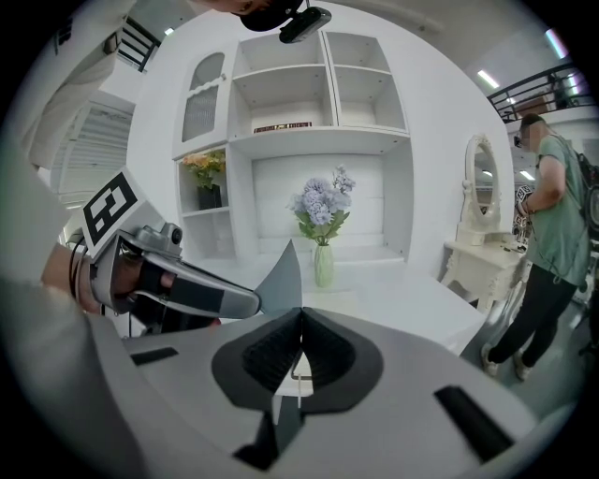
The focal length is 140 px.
camera range to the surface at (430, 248) - 69.8 cm
the surface at (246, 273) depth (from camera) - 52.2 cm
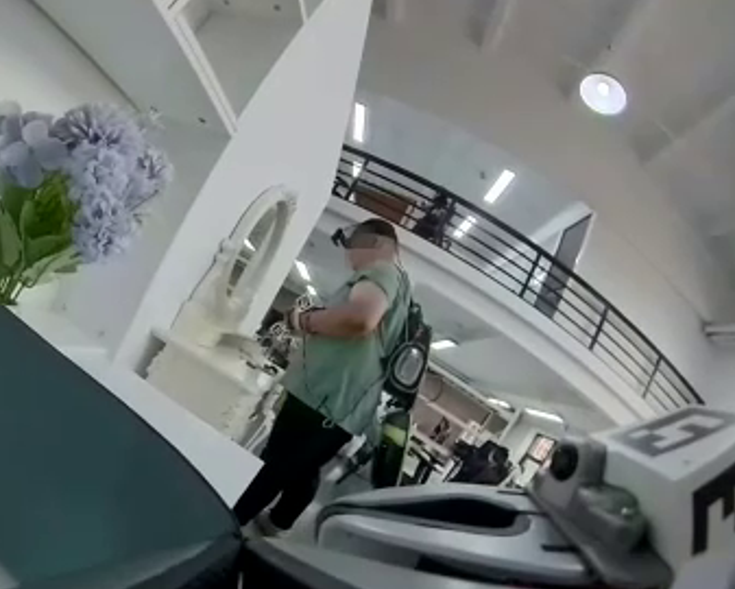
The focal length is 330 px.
camera range to the surface at (406, 539) - 10.3 cm
the surface at (83, 131) depth (from camera) - 15.5 cm
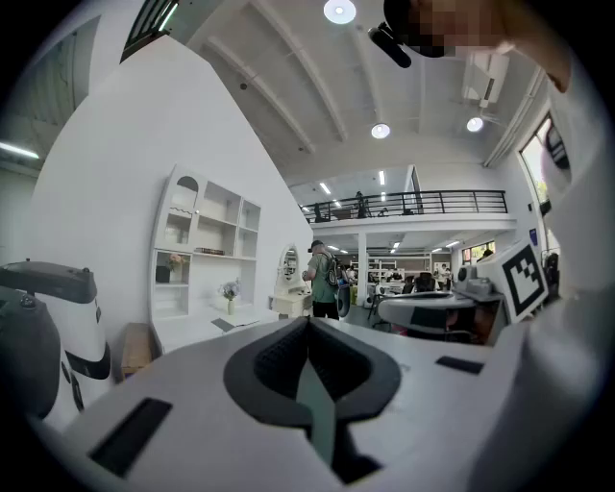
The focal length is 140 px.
camera range to the surface at (381, 131) - 324.7 cm
the surface at (288, 286) depth (from camera) - 241.3 cm
